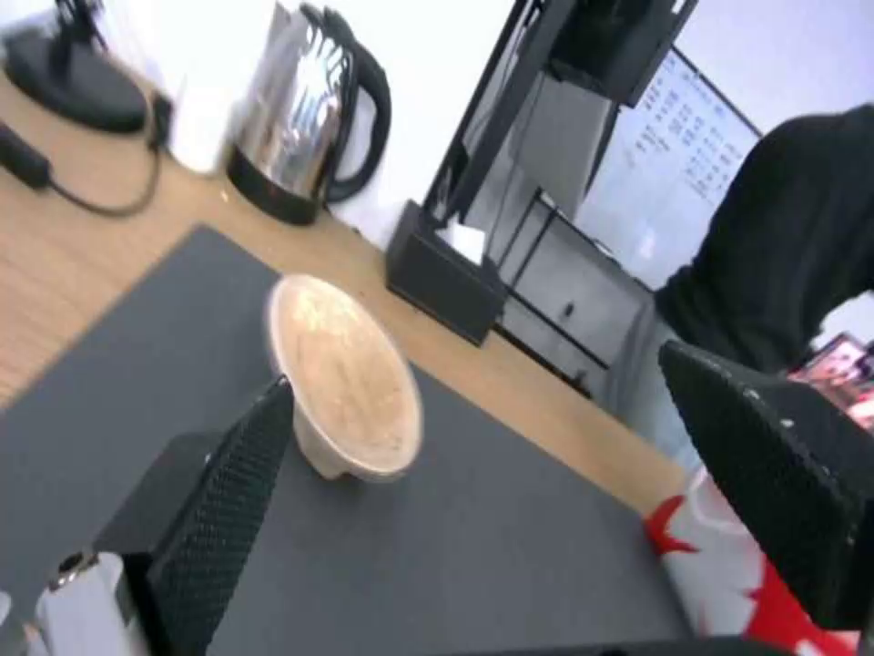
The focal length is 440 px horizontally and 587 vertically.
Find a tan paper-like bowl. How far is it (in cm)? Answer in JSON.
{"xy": [356, 390], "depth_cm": 45.5}
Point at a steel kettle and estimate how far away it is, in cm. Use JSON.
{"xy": [289, 144], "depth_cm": 62.7}
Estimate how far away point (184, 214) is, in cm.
53.4
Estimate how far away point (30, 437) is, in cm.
27.8
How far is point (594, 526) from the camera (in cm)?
63.0
